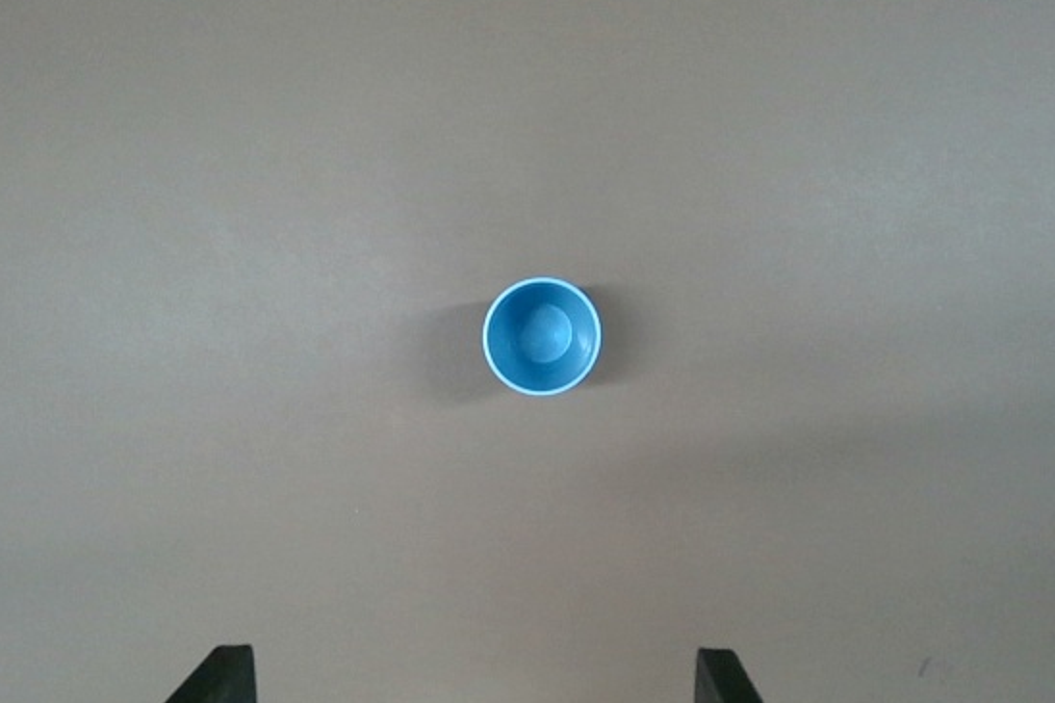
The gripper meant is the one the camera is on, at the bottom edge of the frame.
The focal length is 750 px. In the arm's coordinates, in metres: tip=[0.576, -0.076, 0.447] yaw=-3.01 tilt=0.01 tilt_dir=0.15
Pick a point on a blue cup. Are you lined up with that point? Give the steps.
Blue cup: pixel (543, 326)
Spot straight below the gripper: (517, 439)
Error right in the picture ≈ 0.023 m
Error up in the picture ≈ 0.090 m
Picture right, in the arm's axes = (cos(yaw), sin(yaw)) = (cos(-3.01), sin(-3.01)) = (-0.991, -0.131)
Picture up, in the arm's axes = (-sin(yaw), cos(yaw)) = (0.131, -0.991)
Move = error right * picture right + error up * picture up = 0.023 * (-0.991, -0.131) + 0.090 * (0.131, -0.991) = (-0.011, -0.092) m
New position = tip + move = (0.576, -0.076) + (-0.011, -0.092) = (0.565, -0.168) m
Length of the move = sqrt((-0.011)^2 + (-0.092)^2) = 0.093 m
Lined up (within 0.02 m)? 0.093 >= 0.02, so no
